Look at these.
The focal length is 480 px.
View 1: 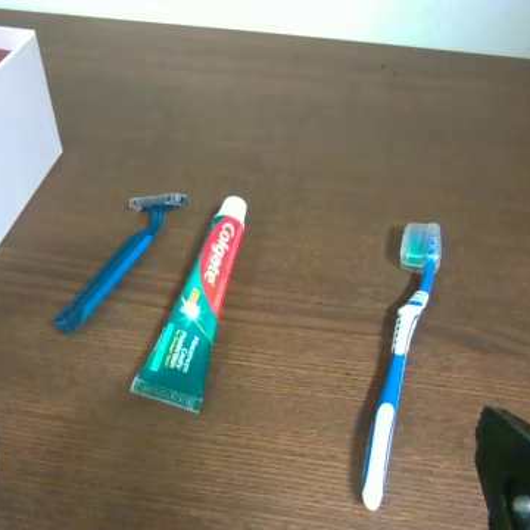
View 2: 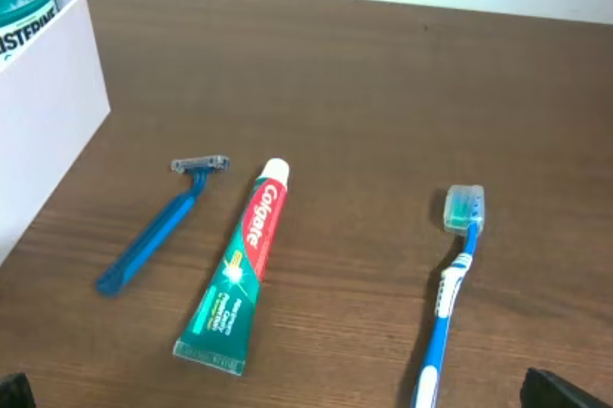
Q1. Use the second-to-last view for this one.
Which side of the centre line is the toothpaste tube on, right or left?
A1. Left

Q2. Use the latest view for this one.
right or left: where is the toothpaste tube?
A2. Left

